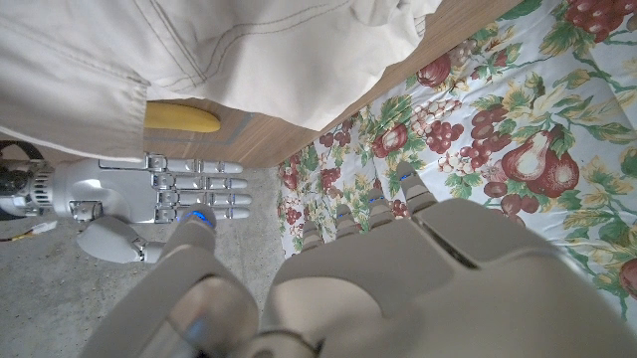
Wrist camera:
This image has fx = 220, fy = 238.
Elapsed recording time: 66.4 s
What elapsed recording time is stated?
66.4 s

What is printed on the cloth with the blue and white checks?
The cloth is not checked; it bears a fruit-and-leaf print.

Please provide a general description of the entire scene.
A robotic hand in the foreground reaches over a cloth printed with fruit and leaves, while a second, metallic hand extends from the left. A pale, stitched garment lies over a wooden surface, with a yellow object partly visible beneath its edge. A grey floor can be seen below.

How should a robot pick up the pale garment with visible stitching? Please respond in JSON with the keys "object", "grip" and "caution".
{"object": "pale stitched garment", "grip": "pinch a fold of the fabric gently between the fingers and lift slowly", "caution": "avoid dragging the nearby yellow object along with the fabric"}

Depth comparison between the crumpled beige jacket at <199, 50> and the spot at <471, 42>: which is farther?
The spot at <471, 42>

